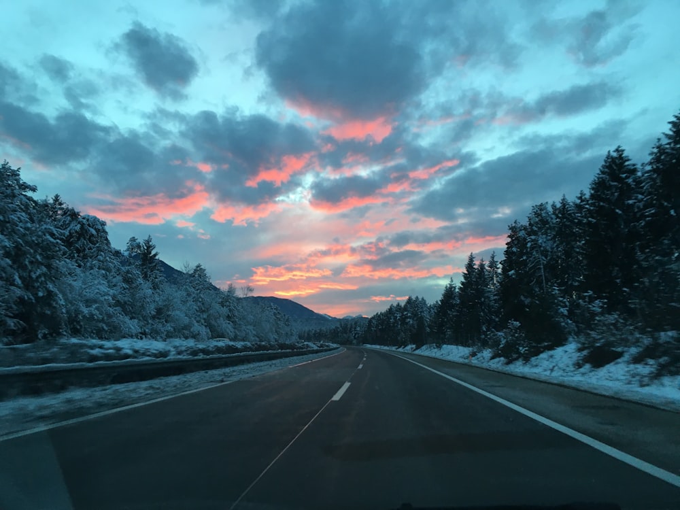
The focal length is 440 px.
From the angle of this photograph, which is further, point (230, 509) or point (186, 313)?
point (186, 313)

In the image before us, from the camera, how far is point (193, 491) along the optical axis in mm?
4441

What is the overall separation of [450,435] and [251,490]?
3732 millimetres

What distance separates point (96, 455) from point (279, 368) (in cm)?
1711

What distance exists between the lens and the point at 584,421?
8039 millimetres

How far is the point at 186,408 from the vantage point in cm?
941

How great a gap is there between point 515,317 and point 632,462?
48.7 m

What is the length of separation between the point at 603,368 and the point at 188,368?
16153 millimetres

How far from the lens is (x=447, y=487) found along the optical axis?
4.55 metres

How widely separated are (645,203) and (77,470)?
113 feet

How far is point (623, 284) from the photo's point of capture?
3041 cm

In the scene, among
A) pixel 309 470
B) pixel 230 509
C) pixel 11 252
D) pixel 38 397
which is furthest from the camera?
pixel 11 252

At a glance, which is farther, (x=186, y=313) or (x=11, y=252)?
(x=186, y=313)

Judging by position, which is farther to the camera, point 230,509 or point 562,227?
point 562,227

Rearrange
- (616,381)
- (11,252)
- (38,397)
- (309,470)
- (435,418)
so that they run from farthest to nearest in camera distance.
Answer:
(11,252)
(616,381)
(38,397)
(435,418)
(309,470)

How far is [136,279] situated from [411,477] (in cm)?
3949

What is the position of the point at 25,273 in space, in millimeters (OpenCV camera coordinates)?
(-15112, 866, 21109)

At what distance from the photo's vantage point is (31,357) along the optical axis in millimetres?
11508

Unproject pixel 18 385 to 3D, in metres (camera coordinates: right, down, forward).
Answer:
(-7.17, 2.91, 9.78)

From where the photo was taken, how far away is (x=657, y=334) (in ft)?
47.2

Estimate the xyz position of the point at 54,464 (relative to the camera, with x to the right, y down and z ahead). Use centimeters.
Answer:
(-341, 251, 526)

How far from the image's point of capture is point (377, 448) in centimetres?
619

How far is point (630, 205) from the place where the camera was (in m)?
32.0
